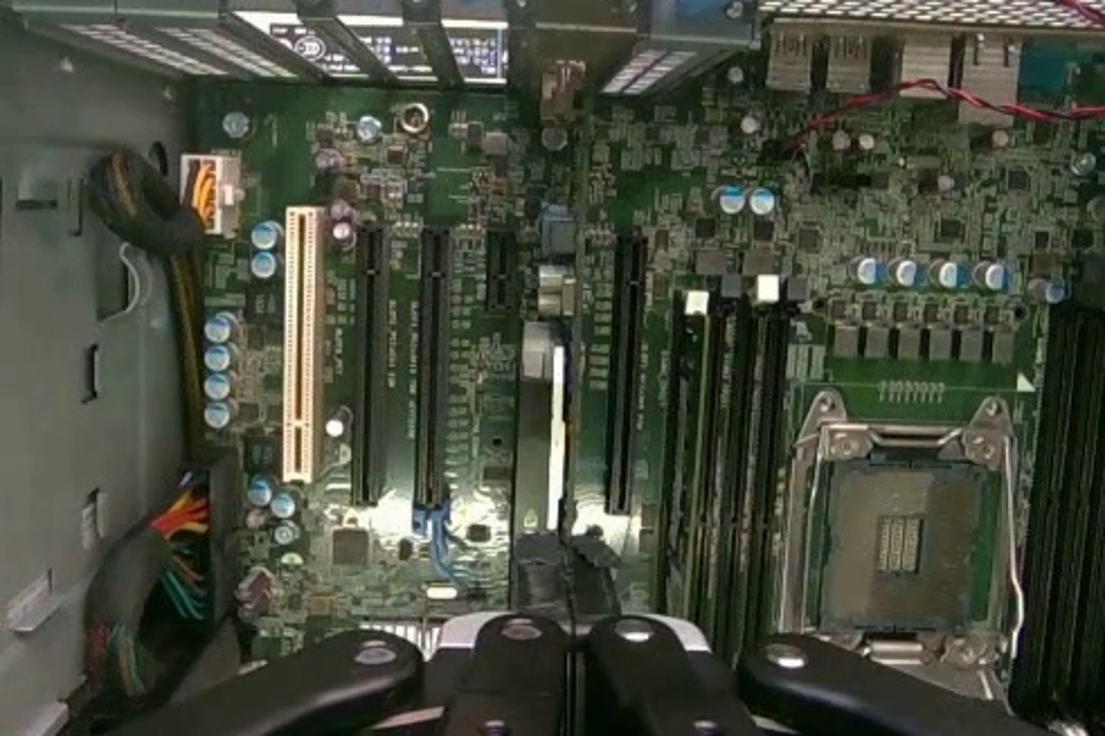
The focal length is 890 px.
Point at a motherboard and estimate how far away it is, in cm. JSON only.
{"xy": [705, 331], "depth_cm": 26.1}
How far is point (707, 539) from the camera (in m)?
0.29
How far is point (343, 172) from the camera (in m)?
0.28
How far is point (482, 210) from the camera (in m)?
0.28
